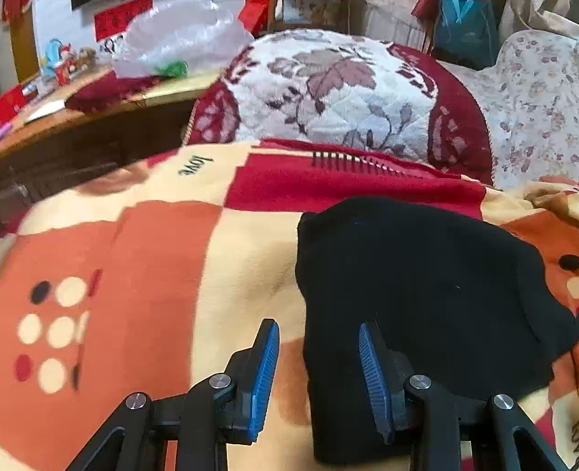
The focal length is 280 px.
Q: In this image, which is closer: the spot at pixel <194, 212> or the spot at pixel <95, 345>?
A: the spot at pixel <95, 345>
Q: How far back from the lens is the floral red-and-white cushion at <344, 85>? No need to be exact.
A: 391 mm
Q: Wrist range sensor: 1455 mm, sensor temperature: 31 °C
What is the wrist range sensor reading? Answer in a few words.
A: 1455 mm
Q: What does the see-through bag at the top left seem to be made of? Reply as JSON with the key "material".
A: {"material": "plastic"}
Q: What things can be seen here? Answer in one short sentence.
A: A crumpled black cloth, a patterned bedspread, floral red-and-white fabric, a wooden edge, a plastic bag and the gripper's dark fingers.
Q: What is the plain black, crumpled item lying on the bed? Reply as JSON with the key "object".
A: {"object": "piece of black cloth or clothing"}
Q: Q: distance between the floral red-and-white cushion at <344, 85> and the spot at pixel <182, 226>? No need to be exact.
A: 324 mm
